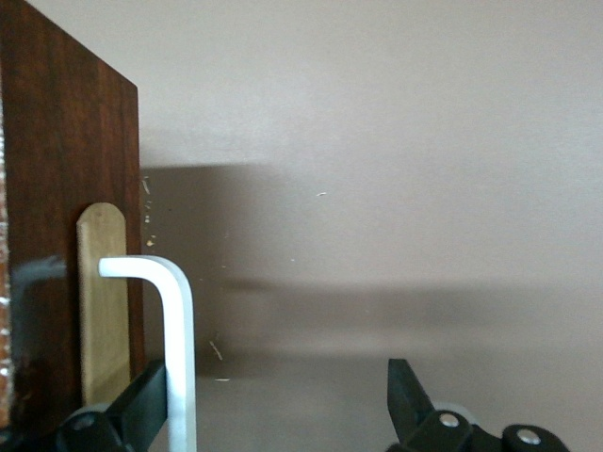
**Question:** What is the distance between the camera and the pale wooden strip located at [101, 302]? Reply in plain English.
**Answer:** It's 0.142 m away.

**Question:** Check whether the distance from the camera to the spot at pixel [348, 241] is below 0.5 m. (Y/N)
**Answer:** Y

**Question:** Less than 0.079 m between the lens and the spot at pixel [67, 348]? (Y/N)
**Answer:** N

**Question:** I want to know how far the spot at pixel [205, 202] is from the camera. Reply in plain English.
**Answer:** It's 0.285 m away.

**Question:** Tell me if the spot at pixel [319, 256] is beyond 0.6 m from the camera. (Y/N)
**Answer:** N

**Question:** Distance of the spot at pixel [533, 391] from the lens? Reply in plain English.
**Answer:** I'd say 0.271 m.

**Question:** Estimate the true distance between the spot at pixel [247, 243] and the pale wooden strip located at [101, 302]. Reply in plain English.
**Answer:** 0.148 m or so.

